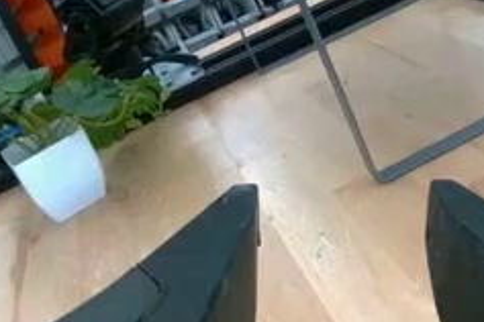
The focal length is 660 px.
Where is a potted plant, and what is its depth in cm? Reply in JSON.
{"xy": [31, 119], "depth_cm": 55.6}
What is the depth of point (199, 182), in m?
0.552
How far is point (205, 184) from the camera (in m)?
0.543
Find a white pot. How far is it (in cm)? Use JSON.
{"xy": [62, 180], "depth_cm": 56.3}
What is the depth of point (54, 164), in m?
0.553
